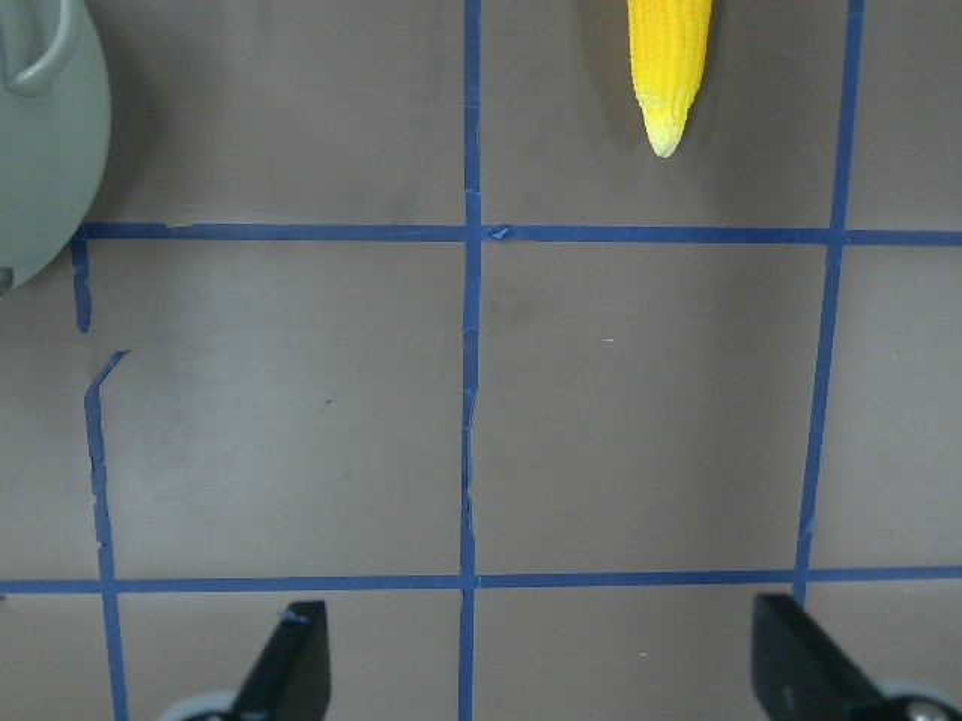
| side shift to align with the corn | 8.9 centimeters right. |
| gripper advance to level with the corn | 25.3 centimeters. |
